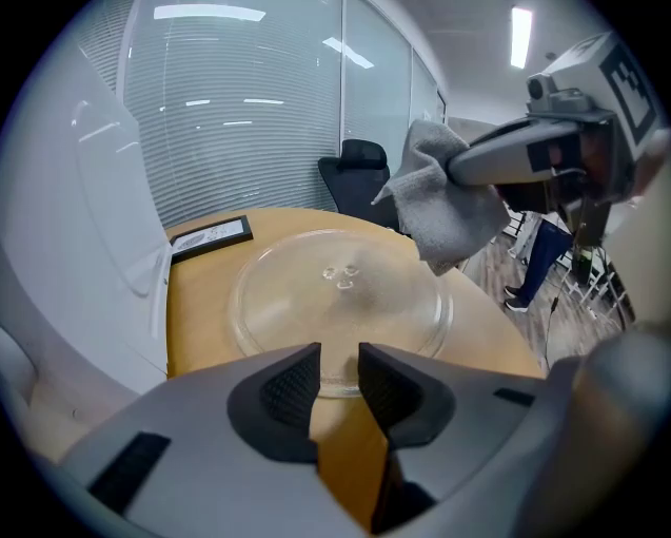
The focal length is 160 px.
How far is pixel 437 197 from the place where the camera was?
0.10 m

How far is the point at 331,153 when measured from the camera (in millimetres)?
858

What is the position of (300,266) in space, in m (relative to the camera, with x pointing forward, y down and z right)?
(0.206, -0.003, -0.046)

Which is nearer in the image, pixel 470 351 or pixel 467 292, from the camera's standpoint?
pixel 470 351

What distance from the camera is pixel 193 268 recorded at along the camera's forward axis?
211 millimetres

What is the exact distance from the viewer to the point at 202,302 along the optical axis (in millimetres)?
157

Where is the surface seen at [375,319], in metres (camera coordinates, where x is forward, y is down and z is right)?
(0.145, 0.048, 0.038)

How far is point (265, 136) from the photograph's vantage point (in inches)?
22.45

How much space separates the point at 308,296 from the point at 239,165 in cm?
73.9

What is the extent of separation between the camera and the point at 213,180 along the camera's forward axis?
0.52 m

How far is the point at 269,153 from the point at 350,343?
2.803 ft

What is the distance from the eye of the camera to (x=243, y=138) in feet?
1.68

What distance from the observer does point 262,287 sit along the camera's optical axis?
0.566 feet

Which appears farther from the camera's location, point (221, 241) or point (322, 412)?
point (221, 241)

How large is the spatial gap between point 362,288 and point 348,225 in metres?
0.21

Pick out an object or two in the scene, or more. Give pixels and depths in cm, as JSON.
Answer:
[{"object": "cloth", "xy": [447, 205], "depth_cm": 9.9}, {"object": "plate", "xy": [341, 301], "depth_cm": 16.3}]

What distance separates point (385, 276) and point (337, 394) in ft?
0.46

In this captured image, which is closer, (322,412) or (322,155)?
(322,412)
